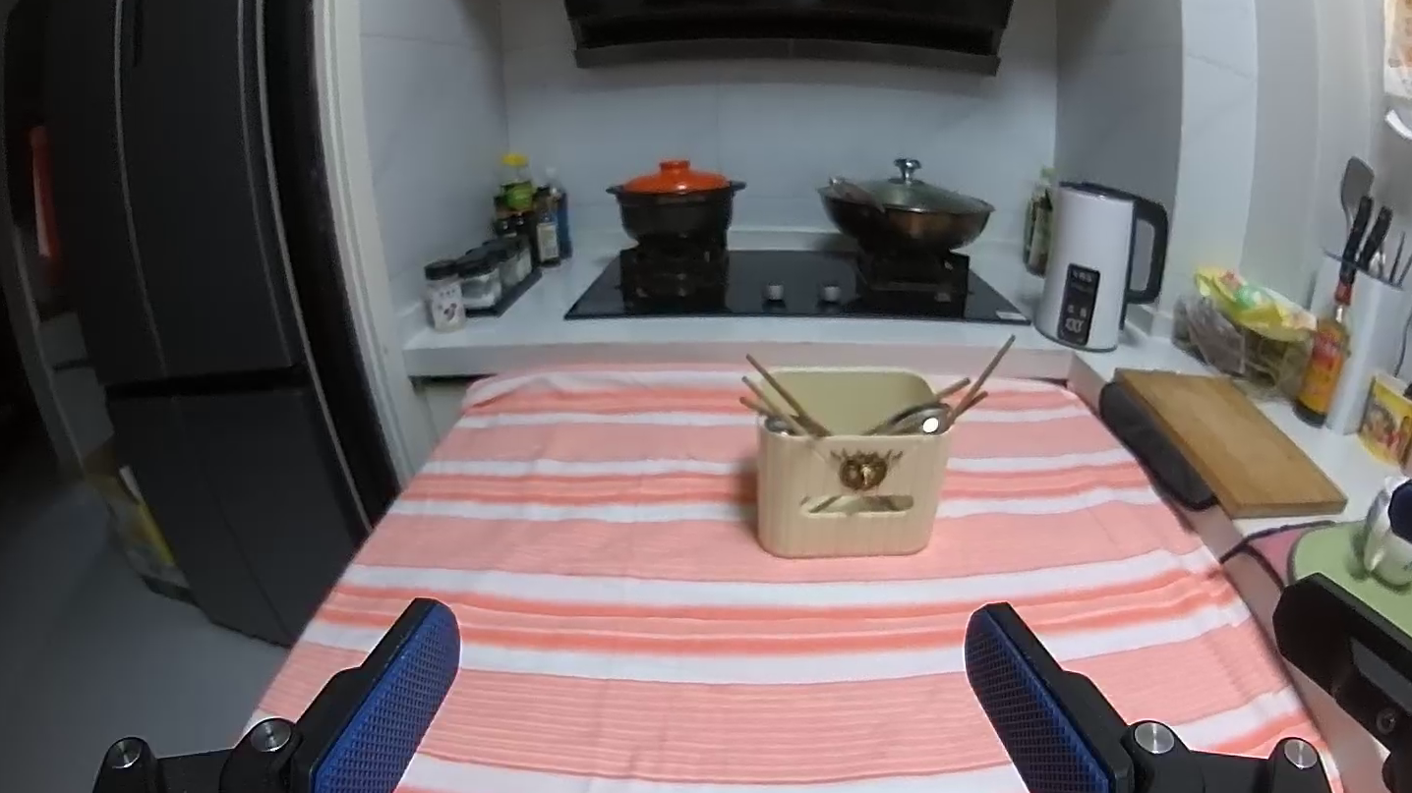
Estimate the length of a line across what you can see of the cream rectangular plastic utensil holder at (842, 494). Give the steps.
True size ~ 15.7 cm
Edge pixels: (758, 463), (946, 463)
Size in pixels = 946 - 758 = 188 px
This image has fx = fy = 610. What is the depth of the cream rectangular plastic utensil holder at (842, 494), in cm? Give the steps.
Depth = focal length * true size / size in pixels = 610 * 15.7 / 188 = 50.9 cm
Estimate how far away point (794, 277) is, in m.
1.091
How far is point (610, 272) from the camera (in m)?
1.147
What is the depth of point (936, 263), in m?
0.996
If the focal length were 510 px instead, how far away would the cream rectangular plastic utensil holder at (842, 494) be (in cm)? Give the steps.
Depth = focal length * true size / size in pixels = 510 * 15.7 / 188 = 42.6 cm
